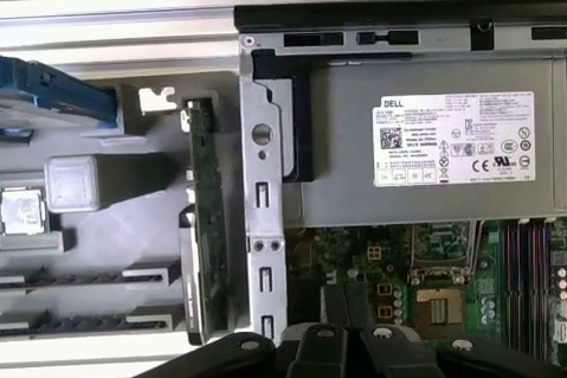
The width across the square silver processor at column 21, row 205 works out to 3 centimeters.
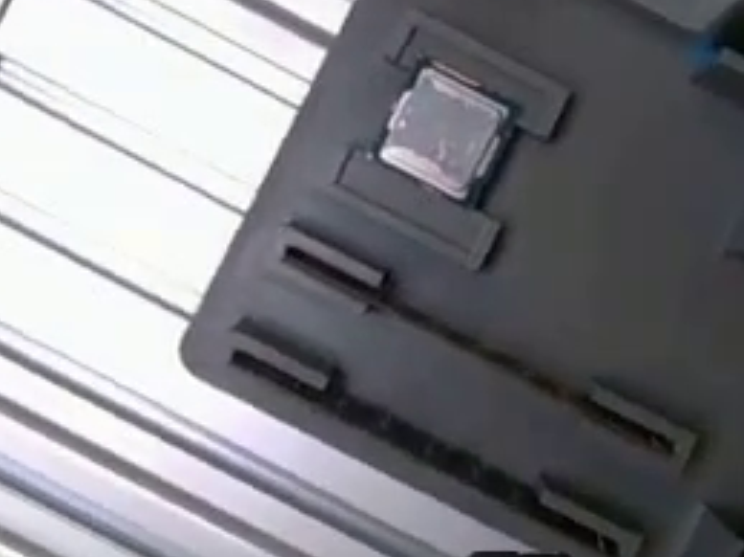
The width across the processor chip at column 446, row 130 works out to 4 centimeters.
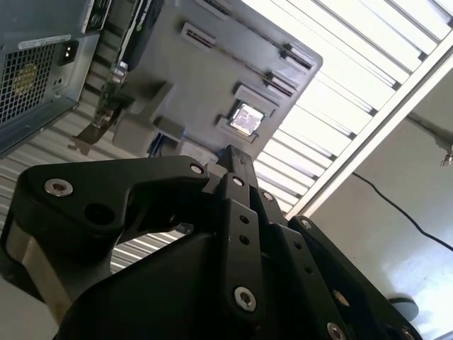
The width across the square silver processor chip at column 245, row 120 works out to 3 centimeters.
